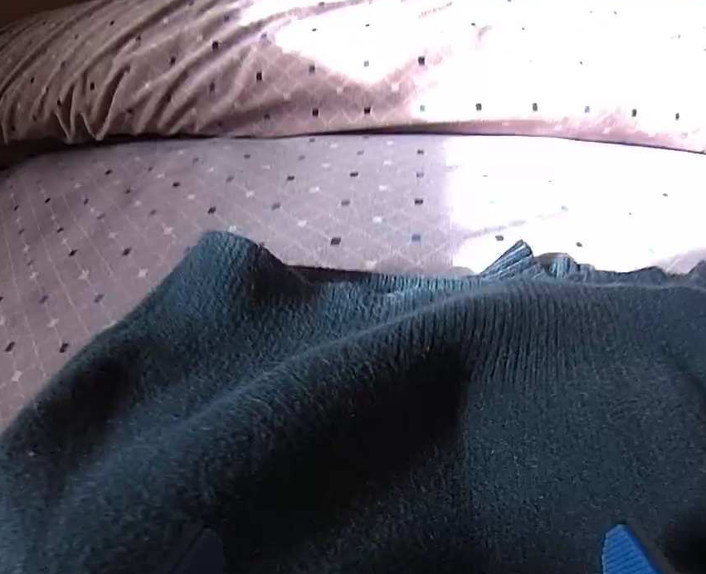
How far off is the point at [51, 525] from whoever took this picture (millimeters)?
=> The depth is 118 mm.
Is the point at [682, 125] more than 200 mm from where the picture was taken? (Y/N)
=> Y.
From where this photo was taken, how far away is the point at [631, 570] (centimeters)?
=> 8.3 cm, roughly.
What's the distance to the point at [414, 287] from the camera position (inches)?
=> 9.6 in, roughly.
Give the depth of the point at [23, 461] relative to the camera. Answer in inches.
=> It's 5.5 in away.
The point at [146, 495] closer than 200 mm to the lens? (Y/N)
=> Y.
